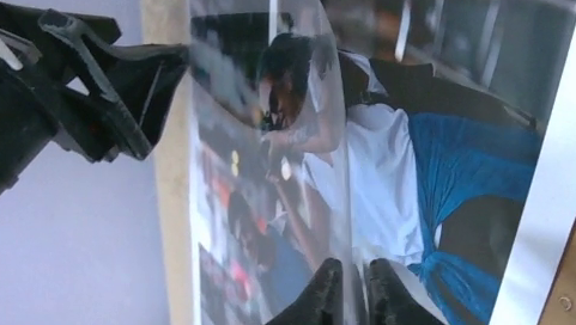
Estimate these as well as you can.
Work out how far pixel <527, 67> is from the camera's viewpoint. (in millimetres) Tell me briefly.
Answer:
Measured from the camera, pixel <527, 67> is 133 millimeters away.
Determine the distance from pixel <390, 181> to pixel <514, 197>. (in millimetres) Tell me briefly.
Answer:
The 3D distance between pixel <390, 181> and pixel <514, 197> comes to 56 millimeters.
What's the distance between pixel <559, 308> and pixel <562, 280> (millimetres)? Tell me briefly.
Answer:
The distance from pixel <559, 308> to pixel <562, 280> is 9 millimeters.
